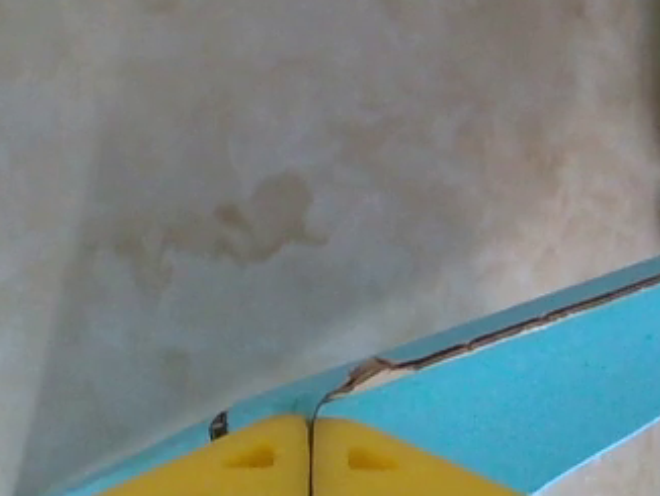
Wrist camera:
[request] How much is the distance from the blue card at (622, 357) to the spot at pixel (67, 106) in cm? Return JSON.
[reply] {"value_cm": 15.9}
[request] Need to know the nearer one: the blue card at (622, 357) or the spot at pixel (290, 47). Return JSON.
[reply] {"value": "blue card at (622, 357)"}
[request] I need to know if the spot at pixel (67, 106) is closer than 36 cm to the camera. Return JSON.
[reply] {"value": true}
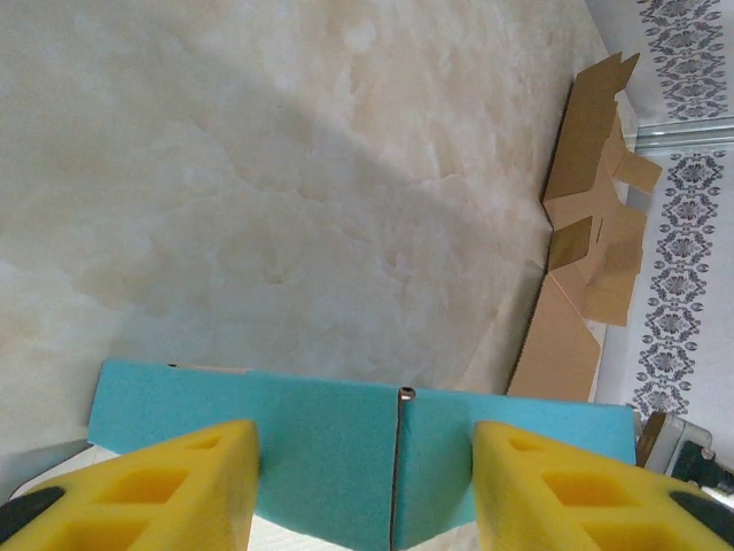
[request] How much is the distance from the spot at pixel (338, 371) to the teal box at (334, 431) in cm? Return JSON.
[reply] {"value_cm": 16.6}
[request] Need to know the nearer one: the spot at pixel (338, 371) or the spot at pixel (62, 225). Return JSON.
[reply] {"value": "spot at pixel (62, 225)"}
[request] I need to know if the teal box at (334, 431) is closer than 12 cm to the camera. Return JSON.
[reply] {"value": true}
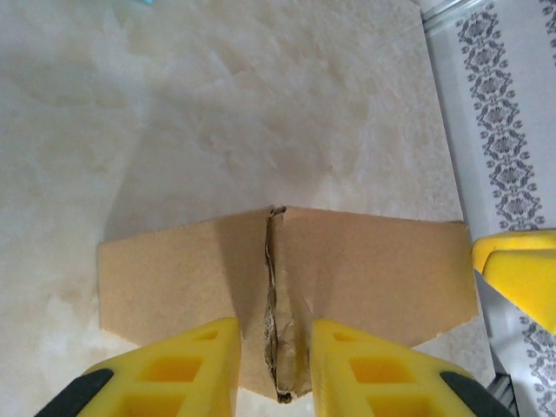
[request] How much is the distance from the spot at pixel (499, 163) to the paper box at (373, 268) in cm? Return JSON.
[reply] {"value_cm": 66.6}
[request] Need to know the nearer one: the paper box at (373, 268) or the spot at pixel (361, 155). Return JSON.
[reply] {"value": "paper box at (373, 268)"}
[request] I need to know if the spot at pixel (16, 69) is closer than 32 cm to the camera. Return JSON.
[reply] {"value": true}
